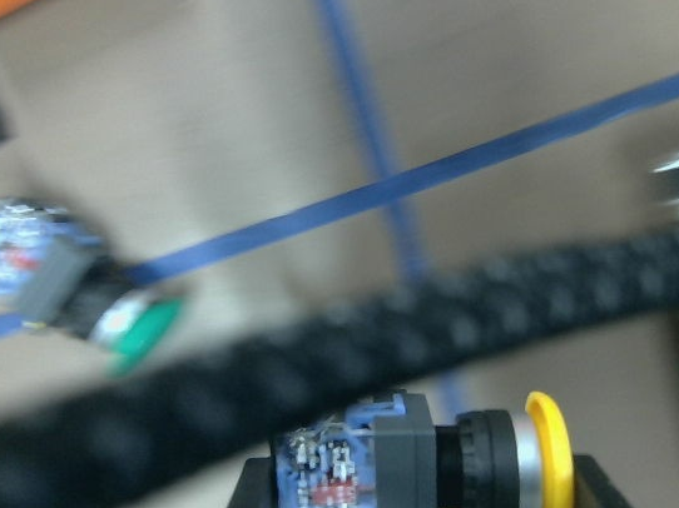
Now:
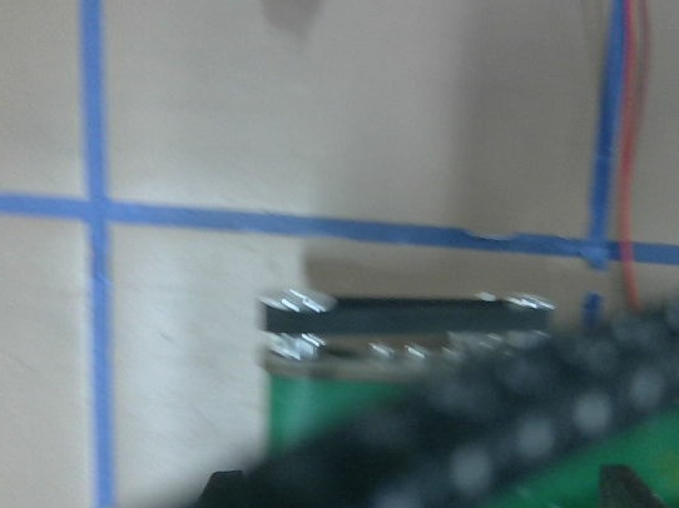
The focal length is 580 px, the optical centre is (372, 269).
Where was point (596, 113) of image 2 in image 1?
out of view
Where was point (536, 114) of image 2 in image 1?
out of view
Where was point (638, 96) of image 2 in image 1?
out of view
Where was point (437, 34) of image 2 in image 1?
out of view
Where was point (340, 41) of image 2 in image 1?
out of view
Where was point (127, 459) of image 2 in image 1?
hidden
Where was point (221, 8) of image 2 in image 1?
out of view
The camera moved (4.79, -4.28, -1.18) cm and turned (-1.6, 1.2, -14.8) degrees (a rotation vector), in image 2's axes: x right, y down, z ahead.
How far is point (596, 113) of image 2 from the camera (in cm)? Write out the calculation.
Same point in image 1: out of view, so can't triangulate
Depth by eye ≈ 27.5 cm
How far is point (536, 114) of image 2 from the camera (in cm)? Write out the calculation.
Same point in image 1: out of view, so can't triangulate
Depth by eye ≈ 27.4 cm
